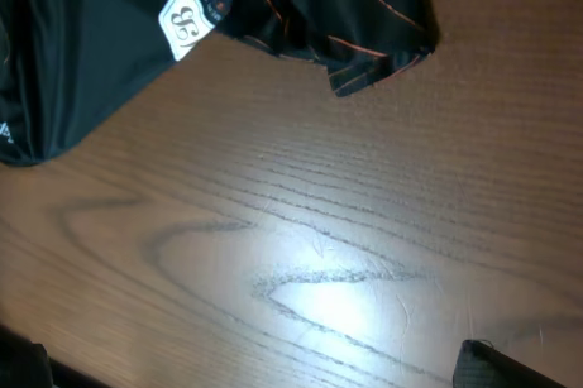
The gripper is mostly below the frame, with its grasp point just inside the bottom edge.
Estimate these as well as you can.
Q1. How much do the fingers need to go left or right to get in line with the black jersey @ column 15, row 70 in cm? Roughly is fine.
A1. left 18 centimeters

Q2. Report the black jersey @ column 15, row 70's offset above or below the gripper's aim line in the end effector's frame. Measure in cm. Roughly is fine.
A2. up 5 centimeters

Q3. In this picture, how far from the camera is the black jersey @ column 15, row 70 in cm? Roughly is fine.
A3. around 30 centimeters

